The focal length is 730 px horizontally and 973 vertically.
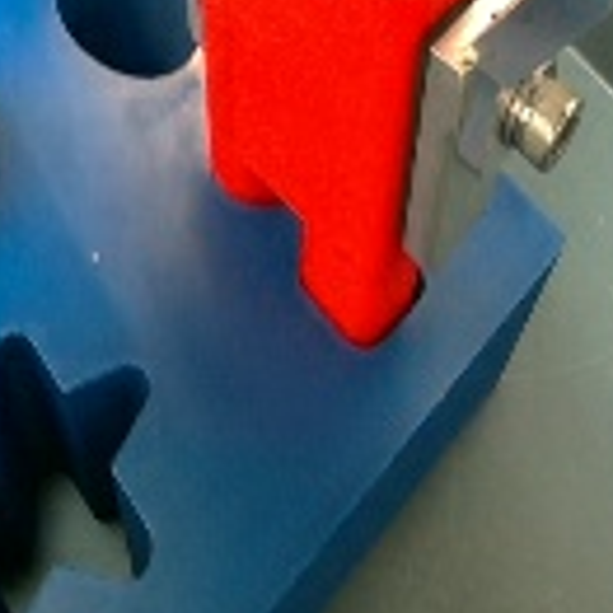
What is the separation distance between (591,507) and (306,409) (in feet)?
0.310

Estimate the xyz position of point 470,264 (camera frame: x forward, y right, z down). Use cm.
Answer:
(16.0, 3.6, -0.7)

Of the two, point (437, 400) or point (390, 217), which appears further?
point (437, 400)

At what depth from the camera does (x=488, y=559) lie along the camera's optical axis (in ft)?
0.610

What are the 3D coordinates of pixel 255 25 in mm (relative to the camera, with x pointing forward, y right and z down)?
(126, -9, -37)

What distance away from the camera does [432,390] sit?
0.484ft

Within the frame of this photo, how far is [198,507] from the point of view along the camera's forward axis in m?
0.131

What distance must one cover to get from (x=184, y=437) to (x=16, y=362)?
0.039 metres

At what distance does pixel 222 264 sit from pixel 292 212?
1.9 centimetres

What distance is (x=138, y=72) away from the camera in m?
0.217

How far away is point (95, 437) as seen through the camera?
0.151 metres

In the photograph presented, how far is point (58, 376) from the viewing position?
13.8 cm

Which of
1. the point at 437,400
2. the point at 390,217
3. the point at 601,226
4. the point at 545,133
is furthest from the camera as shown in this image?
the point at 601,226

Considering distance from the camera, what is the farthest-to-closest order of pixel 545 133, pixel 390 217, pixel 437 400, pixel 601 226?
pixel 601 226
pixel 437 400
pixel 390 217
pixel 545 133

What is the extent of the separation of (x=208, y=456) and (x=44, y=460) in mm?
56

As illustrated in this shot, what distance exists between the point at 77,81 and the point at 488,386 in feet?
0.390

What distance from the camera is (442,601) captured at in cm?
18.0

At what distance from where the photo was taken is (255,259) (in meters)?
0.155

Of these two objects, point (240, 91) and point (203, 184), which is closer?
point (240, 91)

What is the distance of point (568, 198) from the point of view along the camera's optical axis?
238 millimetres

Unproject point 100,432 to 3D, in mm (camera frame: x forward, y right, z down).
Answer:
(151, -42, 19)

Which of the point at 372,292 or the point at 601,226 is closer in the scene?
the point at 372,292

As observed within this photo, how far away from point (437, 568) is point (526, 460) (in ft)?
0.115
